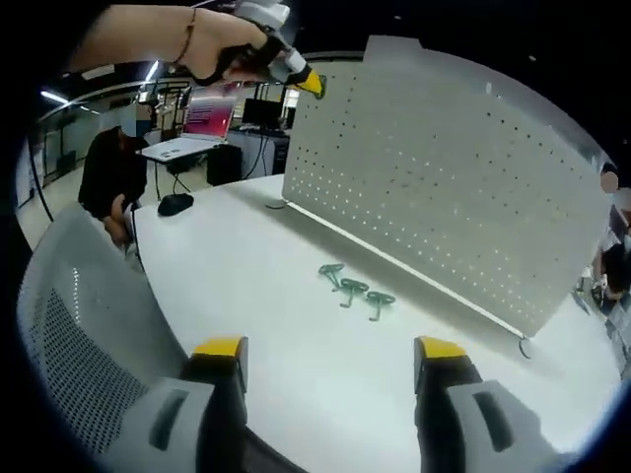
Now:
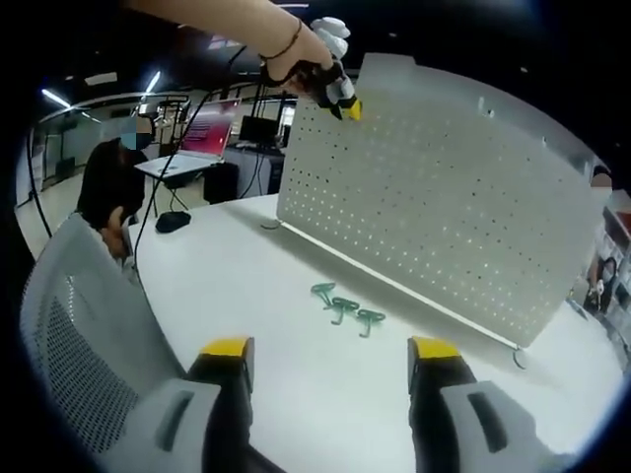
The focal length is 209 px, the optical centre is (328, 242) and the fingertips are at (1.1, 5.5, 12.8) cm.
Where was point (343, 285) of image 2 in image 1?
[352, 266]
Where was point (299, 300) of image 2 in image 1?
[306, 281]
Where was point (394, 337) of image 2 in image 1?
[404, 321]
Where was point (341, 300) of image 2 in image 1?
[350, 281]
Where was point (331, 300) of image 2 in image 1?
[340, 281]
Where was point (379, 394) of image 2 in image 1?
[388, 380]
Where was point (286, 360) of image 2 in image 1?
[292, 344]
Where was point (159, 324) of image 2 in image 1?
[161, 310]
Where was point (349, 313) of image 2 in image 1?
[358, 295]
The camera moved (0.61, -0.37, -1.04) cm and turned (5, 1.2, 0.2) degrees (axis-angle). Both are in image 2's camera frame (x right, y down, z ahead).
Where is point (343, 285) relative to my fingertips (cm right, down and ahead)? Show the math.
In image 1: (352, 266)
Lens distortion: small
Corrected for the turn = (352, 266) rotated by (-5, -1.2, -0.2) degrees = (348, 285)
Shift in x = 348 − 343 = 5 px, too small to triangulate
Depth ≈ 38.3 cm
Right of the camera ≈ 2.9 cm
Down from the camera ≈ 8.1 cm
From the fingertips = (right, down, depth) − fingertips = (2.9, 8.1, 38.3) − (1.1, 5.5, 12.8) = (1.8, 2.6, 25.5) cm
Between the fingers? no
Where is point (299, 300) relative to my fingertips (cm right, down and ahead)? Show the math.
In image 1: (306, 281)
Lens distortion: small
Corrected for the turn = (306, 281) rotated by (-5, -1.2, -0.2) degrees = (301, 300)
Shift in x = 301 − 299 = 2 px, too small to triangulate
Depth ≈ 32.3 cm
Right of the camera ≈ -4.6 cm
Down from the camera ≈ 9.3 cm
From the fingertips = (right, down, depth) − fingertips = (-4.6, 9.3, 32.3) − (1.1, 5.5, 12.8) = (-5.7, 3.8, 19.5) cm
Between the fingers? no
